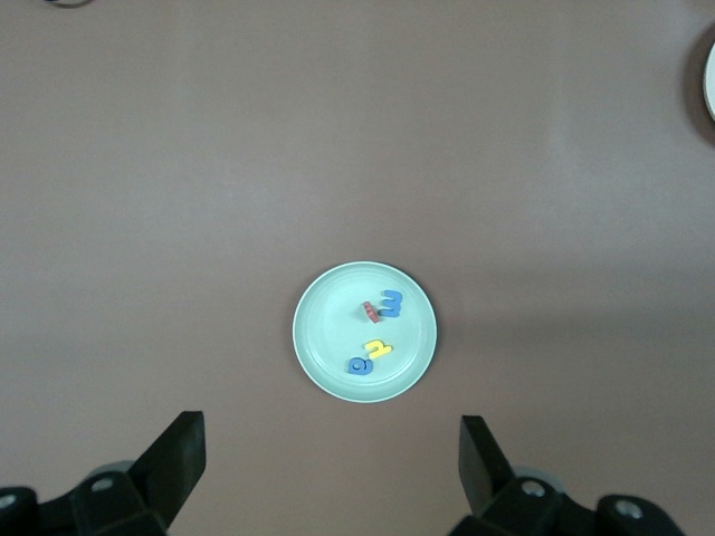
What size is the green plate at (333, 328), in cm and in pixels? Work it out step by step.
Physical size ≈ 20.0 cm
Edge pixels: (293, 332), (436, 332)
Apparent size = 436 - 293 = 143 px
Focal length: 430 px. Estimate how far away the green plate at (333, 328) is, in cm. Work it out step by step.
Depth = focal length * physical size / apparent size = 430 * 20.0 / 143 = 60.1 cm
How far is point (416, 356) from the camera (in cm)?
61.7
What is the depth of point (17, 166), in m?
0.62
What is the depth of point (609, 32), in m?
0.58
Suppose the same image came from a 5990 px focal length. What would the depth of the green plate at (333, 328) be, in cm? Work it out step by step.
Depth = focal length * physical size / apparent size = 5990 * 20.0 / 143 = 837.8 cm
